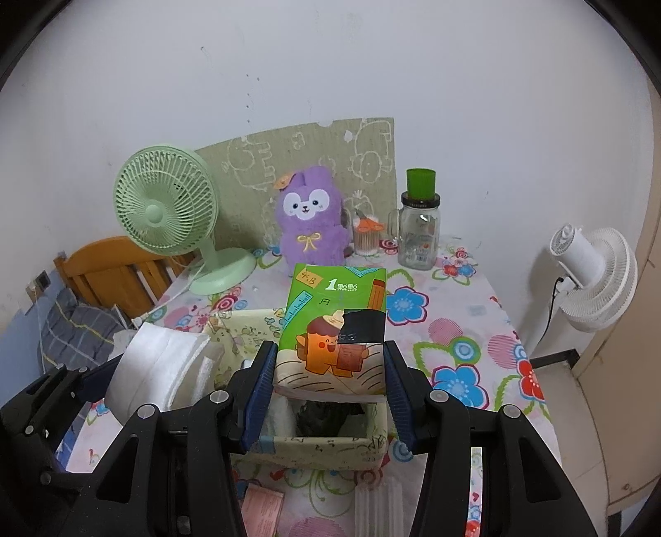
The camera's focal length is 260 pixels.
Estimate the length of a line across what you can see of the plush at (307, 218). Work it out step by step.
Real size ≈ 12.5 cm
Endpoints: (278, 223), (340, 213)
Apparent size = √((340 - 278)² + (223 - 213)²) = 63 px
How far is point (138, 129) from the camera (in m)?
0.432
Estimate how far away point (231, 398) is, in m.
0.073
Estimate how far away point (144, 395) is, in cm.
8.5
